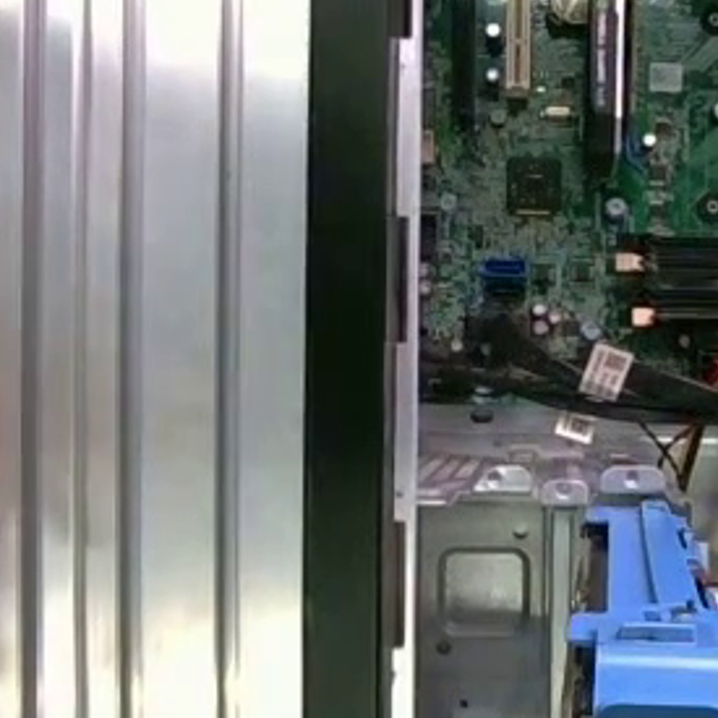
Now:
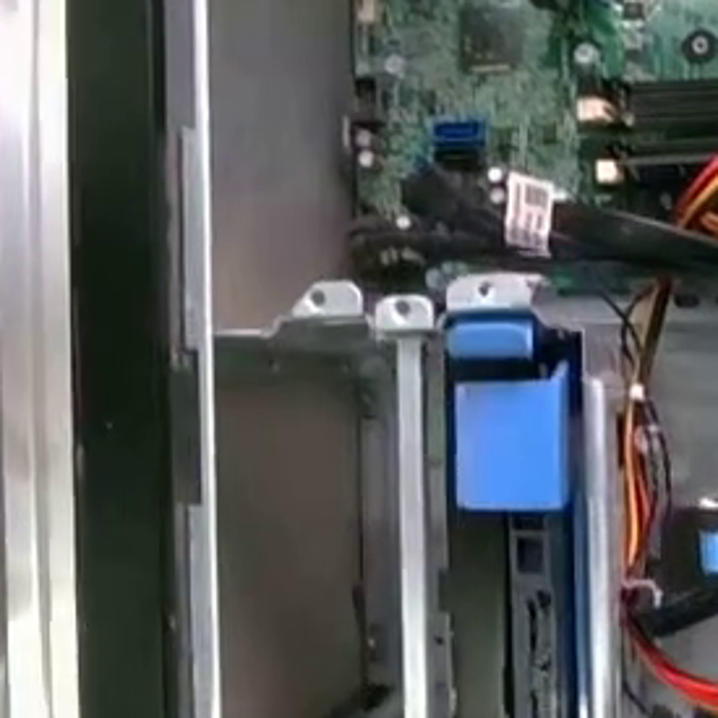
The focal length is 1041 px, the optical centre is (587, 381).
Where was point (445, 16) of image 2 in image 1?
[493, 163]
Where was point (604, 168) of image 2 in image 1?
[639, 314]
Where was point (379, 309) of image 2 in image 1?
[544, 488]
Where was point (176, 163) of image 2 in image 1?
[390, 370]
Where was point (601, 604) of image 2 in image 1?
hidden
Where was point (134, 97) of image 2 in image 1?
[364, 320]
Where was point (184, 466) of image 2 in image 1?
[390, 616]
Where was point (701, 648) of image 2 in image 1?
hidden
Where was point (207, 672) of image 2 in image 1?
out of view
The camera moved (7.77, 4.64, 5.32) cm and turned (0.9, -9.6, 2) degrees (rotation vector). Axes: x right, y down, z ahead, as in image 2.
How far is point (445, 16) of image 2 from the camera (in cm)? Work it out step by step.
Same point in image 1: (493, 163)
Lens distortion: small
Corrected for the turn = (493, 163) rotated by (-0.9, 9.6, -2) degrees = (661, 181)
Parallax in x = 661 - 445 = 216 px
Pixels from centre = 661 - 587 = 74 px
Depth = (focal length * move right - pixels from centre * move ahead) / parallax = (1041 * 7.77 - 74 * 5.32) / 216 = (8088.57 - 393.68) / 216 = 7694.89 / 216 = 35.6 cm
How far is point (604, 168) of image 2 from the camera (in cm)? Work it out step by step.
Same point in image 1: (639, 314)
Lens distortion: small
Corrected for the turn = (639, 314) rotated by (-0.9, 9.6, -2) degrees = (815, 324)
Parallax in x = 815 - 604 = 211 px
Pixels from centre = 815 - 587 = 228 px
Depth = (focal length * move right - pixels from centre * move ahead) / parallax = (1041 * 7.77 - 228 * 5.32) / 211 = (8088.57 - 1212.96) / 211 = 6875.61 / 211 = 32.6 cm
